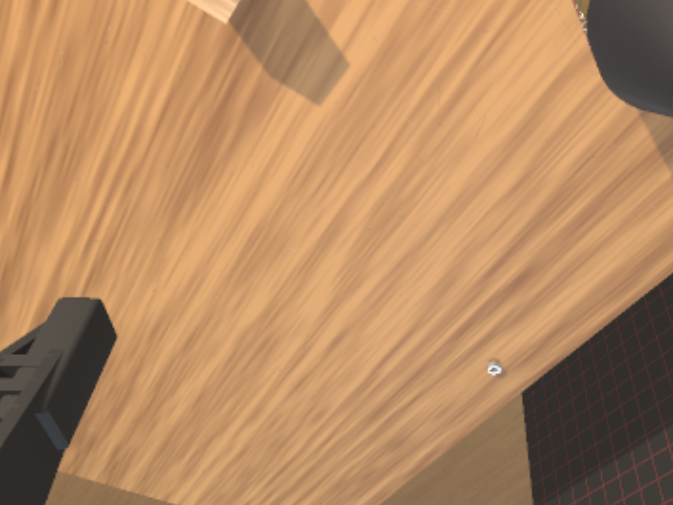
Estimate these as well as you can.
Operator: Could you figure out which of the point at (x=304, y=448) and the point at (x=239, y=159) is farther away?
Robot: the point at (x=304, y=448)
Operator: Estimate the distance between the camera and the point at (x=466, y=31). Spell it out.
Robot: thirty-two centimetres
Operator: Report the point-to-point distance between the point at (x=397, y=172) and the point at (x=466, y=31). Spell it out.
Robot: ten centimetres
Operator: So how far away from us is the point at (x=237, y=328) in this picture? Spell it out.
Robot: fifty-one centimetres
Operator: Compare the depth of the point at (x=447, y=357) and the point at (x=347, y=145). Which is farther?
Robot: the point at (x=447, y=357)
